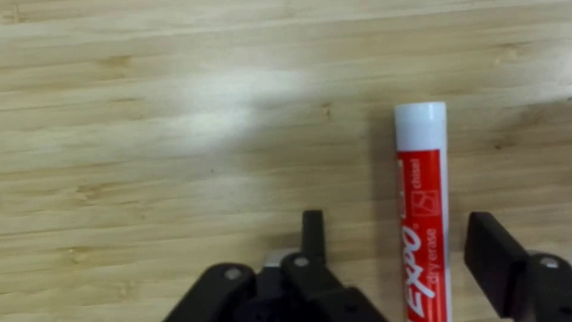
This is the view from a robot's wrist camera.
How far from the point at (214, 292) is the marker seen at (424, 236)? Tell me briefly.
That's roughly 77mm.

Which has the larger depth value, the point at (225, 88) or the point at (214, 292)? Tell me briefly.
It would be the point at (225, 88).

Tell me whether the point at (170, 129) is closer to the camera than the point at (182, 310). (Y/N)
N.

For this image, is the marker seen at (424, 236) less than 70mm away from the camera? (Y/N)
N.

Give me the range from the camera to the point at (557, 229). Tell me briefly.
I'd say 161mm.

